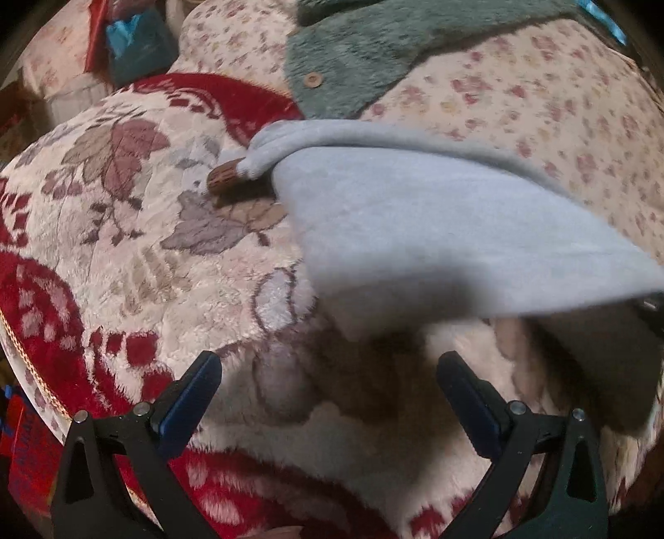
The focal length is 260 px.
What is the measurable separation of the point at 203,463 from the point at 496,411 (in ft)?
0.473

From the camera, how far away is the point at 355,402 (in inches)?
5.05

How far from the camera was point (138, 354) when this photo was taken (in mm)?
135

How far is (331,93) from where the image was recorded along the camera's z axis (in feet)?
1.005

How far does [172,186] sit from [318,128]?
0.597ft

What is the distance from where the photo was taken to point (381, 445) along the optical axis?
11.6 cm

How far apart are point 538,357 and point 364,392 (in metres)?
0.160

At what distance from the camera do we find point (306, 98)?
12.28 inches

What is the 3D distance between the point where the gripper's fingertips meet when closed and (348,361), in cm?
2.4

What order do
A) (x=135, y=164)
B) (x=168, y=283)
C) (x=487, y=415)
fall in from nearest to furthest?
(x=487, y=415) < (x=168, y=283) < (x=135, y=164)

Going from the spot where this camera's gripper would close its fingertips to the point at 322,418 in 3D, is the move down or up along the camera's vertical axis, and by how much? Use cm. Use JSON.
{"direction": "down", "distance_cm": 4.0}

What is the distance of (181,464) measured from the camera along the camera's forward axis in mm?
98

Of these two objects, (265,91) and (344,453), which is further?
(265,91)

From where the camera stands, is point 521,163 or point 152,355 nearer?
point 152,355

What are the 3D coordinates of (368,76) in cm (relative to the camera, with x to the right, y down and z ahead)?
(5.7, -29.9, 28.7)

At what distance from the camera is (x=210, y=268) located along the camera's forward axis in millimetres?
189

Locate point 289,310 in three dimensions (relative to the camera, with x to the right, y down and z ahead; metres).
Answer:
(-0.028, 0.021, 0.170)

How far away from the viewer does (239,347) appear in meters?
0.149

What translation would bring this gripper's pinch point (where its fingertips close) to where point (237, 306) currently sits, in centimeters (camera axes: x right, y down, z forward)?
(-6.4, -1.6, 3.8)

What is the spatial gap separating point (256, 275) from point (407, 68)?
0.386 m

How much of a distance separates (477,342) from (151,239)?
0.996 feet

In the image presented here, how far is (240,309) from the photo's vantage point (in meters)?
0.167

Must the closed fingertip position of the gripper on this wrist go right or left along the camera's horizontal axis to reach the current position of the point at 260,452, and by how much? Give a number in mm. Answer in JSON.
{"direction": "left", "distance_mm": 37}

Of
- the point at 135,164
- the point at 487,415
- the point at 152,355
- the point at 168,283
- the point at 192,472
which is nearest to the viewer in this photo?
the point at 487,415

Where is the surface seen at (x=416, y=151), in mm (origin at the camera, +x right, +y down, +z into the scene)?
(84, -125, 216)

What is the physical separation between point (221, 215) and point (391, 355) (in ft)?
0.682
